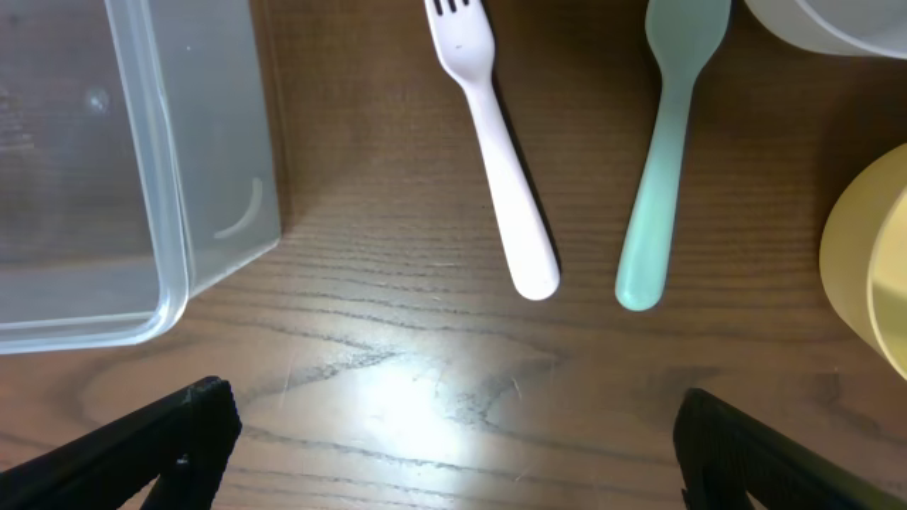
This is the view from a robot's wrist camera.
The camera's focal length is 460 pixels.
1. What's the move from fingertips to the mint spoon at (663, 170), per gripper axis (cm)?
It needs 9.5cm right, 1.9cm up and 13.1cm forward.
2. What's the distance between the gripper's fingertips and the white fork at (496, 170) (cm)?
Looks like 14.0cm.
3. how far till the fingertips are even with the yellow bowl at (872, 269)
In cm, please.
8.2cm forward.
